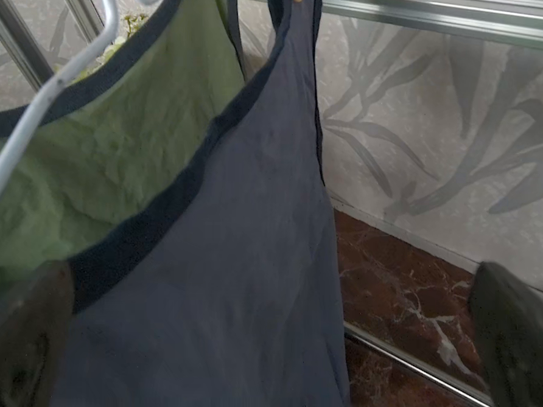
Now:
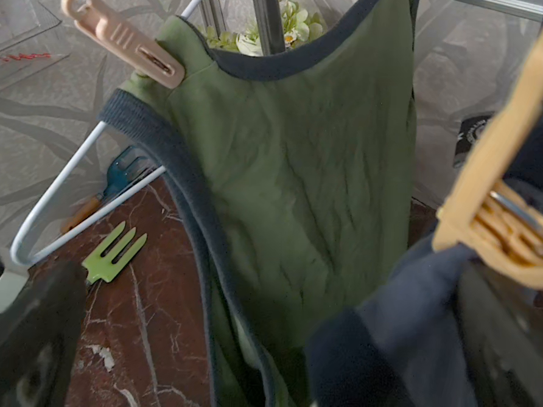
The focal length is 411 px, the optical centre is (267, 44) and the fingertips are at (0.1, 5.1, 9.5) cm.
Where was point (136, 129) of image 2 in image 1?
out of view
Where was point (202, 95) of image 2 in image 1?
out of view
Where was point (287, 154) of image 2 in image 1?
[68, 203]
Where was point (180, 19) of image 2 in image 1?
out of view
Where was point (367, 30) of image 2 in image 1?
[157, 56]
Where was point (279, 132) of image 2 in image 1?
[47, 184]
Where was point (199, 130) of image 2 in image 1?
out of view
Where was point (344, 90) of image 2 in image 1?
[143, 121]
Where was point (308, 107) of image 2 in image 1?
[93, 149]
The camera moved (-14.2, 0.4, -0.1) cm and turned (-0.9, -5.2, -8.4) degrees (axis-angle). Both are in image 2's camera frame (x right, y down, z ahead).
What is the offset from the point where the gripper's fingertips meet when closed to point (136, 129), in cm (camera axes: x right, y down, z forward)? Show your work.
In image 1: out of view, so can't triangulate
Depth ≈ 20.1 cm
Right of the camera ≈ -6.4 cm
Down from the camera ≈ 3.9 cm
From the fingertips = (right, down, depth) - fingertips = (-6.4, 3.9, 20.1) - (0.1, 5.1, 9.5) = (-6.5, -1.2, 10.6) cm
Between the fingers? no
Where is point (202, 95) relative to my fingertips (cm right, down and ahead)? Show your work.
In image 1: out of view, so can't triangulate
Depth ≈ 23.0 cm
Right of the camera ≈ -3.6 cm
Down from the camera ≈ 2.7 cm
From the fingertips = (right, down, depth) - fingertips = (-3.6, 2.7, 23.0) - (0.1, 5.1, 9.5) = (-3.7, -2.4, 13.5) cm
Between the fingers? no
